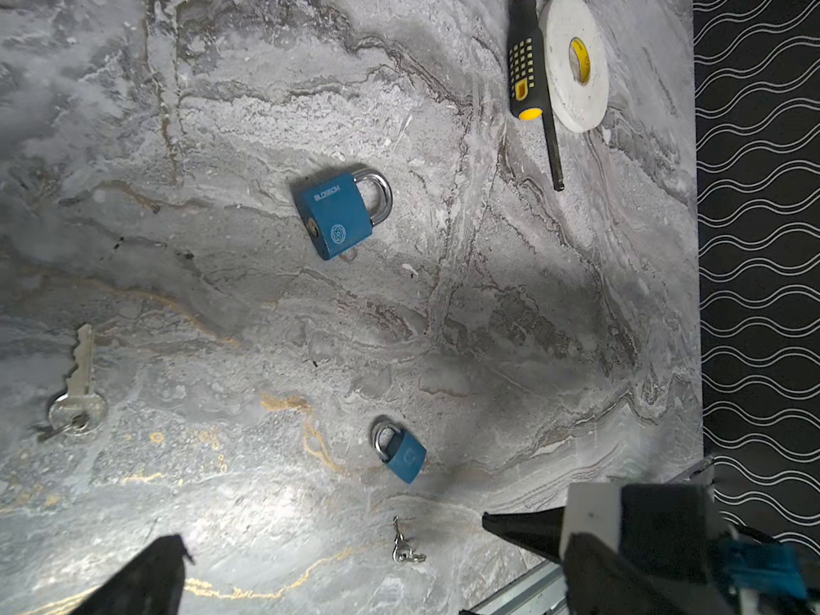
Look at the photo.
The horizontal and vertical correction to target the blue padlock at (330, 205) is 1 inch to the left and 2 inches up.
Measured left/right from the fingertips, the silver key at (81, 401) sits 5 inches to the left.
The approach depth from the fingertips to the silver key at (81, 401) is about 3 inches.
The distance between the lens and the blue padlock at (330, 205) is 9 inches.
